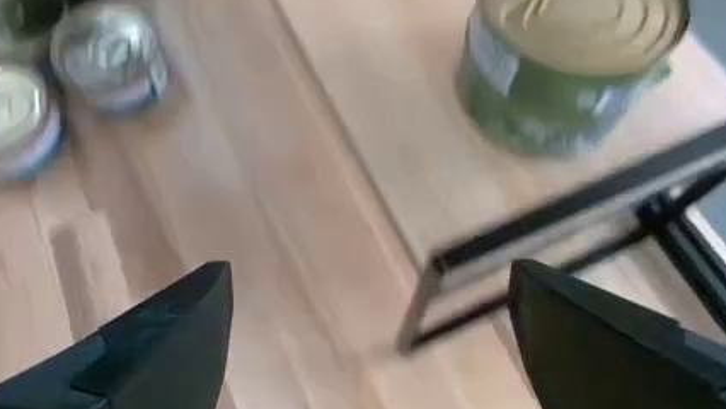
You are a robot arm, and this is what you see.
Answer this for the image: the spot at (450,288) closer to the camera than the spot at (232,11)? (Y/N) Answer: Y
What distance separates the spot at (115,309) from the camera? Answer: 37.9 cm from the camera.
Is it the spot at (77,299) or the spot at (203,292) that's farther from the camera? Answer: The spot at (77,299) lies farther out.
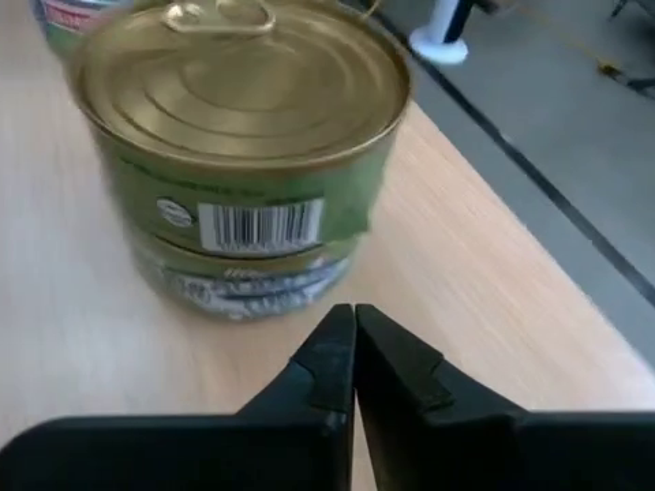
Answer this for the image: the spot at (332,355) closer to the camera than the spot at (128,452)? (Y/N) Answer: N
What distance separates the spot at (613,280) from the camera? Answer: 156.3 cm from the camera.
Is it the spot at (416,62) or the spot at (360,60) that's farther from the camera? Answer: The spot at (416,62) lies farther out.
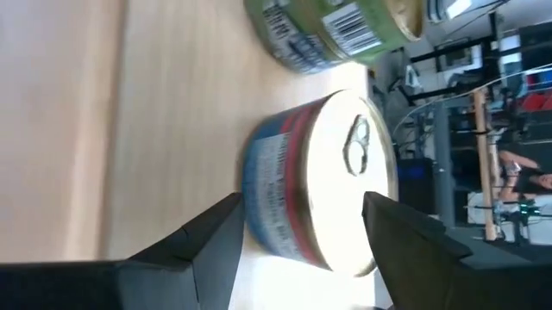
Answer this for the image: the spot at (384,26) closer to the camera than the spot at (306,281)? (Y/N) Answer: Y
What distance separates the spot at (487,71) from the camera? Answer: 266.4 cm from the camera.
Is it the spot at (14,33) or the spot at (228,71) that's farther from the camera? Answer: The spot at (14,33) lies farther out.
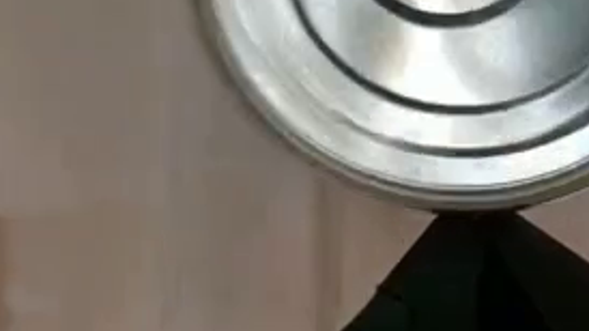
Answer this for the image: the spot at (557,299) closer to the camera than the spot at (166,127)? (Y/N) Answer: Y
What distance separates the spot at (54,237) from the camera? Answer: 16.3 cm from the camera.
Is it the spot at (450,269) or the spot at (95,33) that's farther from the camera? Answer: The spot at (95,33) lies farther out.
